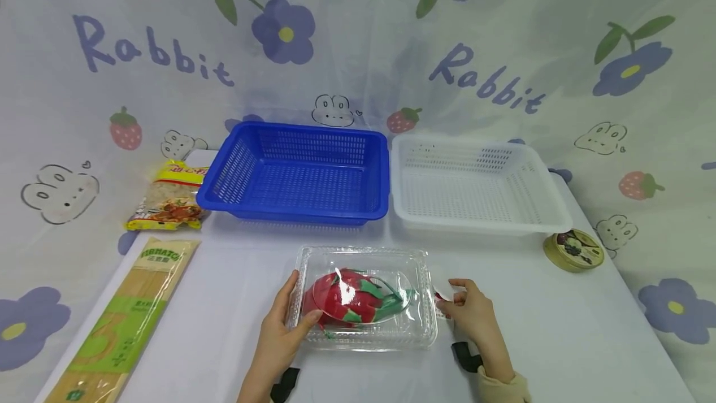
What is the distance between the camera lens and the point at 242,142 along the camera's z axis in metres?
0.597

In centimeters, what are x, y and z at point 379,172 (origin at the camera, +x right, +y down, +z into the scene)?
(4.5, -6.8, 54.8)

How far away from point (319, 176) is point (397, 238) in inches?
10.17

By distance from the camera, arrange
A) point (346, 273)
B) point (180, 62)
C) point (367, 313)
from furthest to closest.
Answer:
point (180, 62), point (346, 273), point (367, 313)

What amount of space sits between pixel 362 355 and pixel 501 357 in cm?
20.6

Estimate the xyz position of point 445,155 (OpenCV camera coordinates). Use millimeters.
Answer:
(221, -129, 655)

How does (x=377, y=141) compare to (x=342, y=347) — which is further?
(x=377, y=141)

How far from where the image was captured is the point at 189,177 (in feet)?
1.790

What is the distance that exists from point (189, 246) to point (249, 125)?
31.1 cm

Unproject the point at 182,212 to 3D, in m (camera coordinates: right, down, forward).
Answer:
(-0.336, 0.024, 0.513)

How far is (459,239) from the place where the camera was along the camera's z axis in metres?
0.565

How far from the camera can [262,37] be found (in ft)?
1.481

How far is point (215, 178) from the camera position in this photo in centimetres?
50.5

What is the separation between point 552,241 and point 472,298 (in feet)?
0.866

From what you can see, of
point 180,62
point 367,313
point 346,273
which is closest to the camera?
point 367,313

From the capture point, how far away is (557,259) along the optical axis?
0.530 metres

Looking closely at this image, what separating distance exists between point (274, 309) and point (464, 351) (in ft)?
1.014

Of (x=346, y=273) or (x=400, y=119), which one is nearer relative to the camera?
(x=346, y=273)

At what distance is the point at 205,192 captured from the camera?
1.578 feet

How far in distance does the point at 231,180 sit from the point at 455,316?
0.516 metres

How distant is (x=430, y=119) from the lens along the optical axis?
586 millimetres

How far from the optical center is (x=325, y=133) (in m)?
0.621

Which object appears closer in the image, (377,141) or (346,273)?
(346,273)
